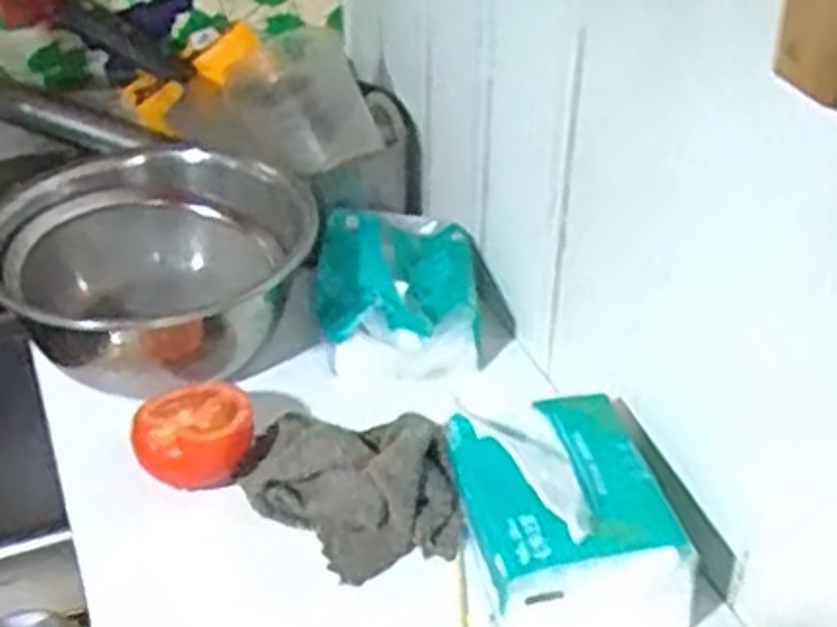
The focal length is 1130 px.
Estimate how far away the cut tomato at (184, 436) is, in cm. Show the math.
Edge pixels: (130, 436), (254, 436)
Physical size ≈ 7.1 cm
Apparent size = 254 - 130 = 124 px
Distance = focal length * physical size / apparent size = 1130 * 7.1 / 124 = 64.7 cm
